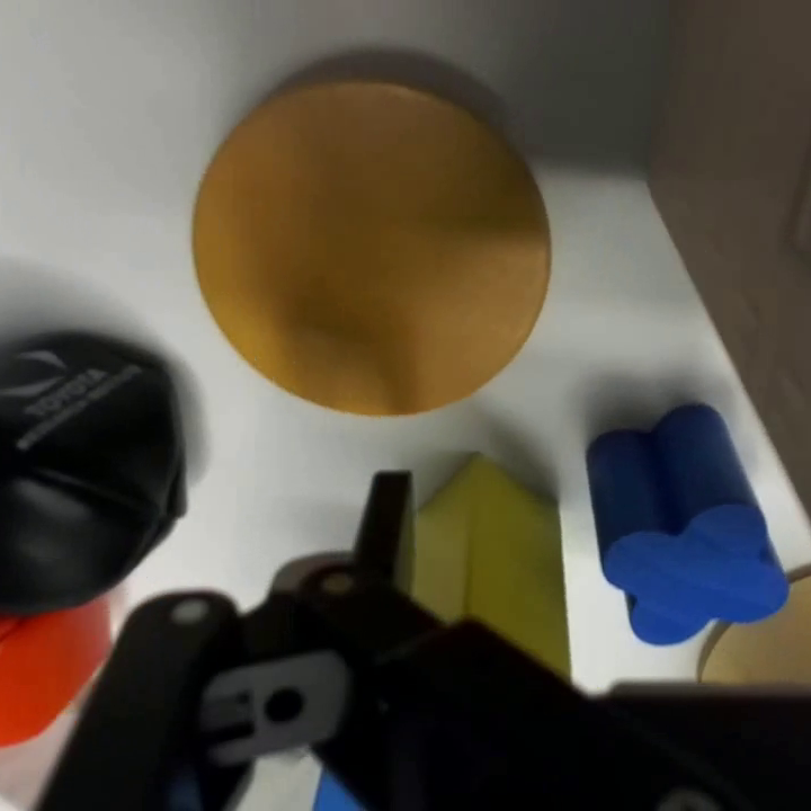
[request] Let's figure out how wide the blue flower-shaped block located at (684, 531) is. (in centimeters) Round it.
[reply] 3
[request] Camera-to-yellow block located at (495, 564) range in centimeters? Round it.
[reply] 18
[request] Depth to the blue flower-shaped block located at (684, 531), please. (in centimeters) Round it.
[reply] 17
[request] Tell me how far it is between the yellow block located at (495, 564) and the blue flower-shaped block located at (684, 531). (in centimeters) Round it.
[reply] 4
